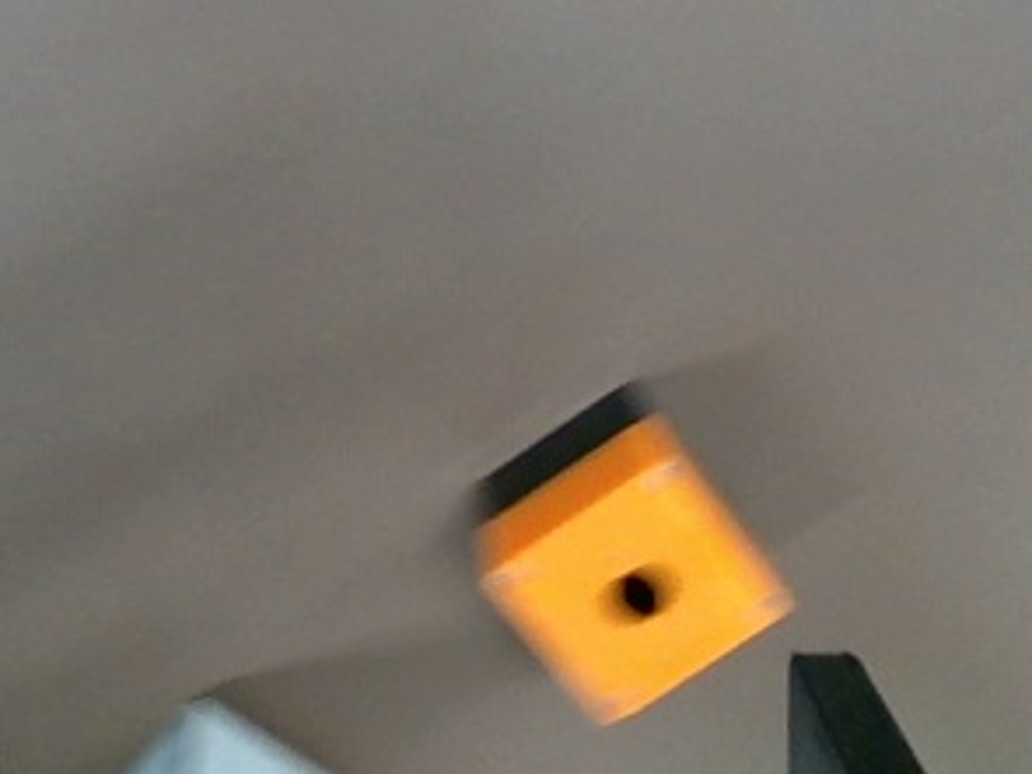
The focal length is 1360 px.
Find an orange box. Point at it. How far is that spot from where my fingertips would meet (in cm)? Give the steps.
Where the fingertips would meet: pixel (391, 684), depth ~ 16.4 cm
Orange box: pixel (617, 562), depth ~ 45.9 cm
Forward = object depth - fingertip depth = 45.9 - 16.4 = 29.5 cm
Right of the fingertips ~ 5.7 cm
Down from the fingertips ~ 6.6 cm
Total distance = sqrt(forward**2 + right**2 + down**2) = sqrt(29.5**2 + 5.7**2 + 6.6**2) = 30.8 cm
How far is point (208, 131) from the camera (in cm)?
46.7
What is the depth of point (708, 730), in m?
0.56
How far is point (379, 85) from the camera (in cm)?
46.7
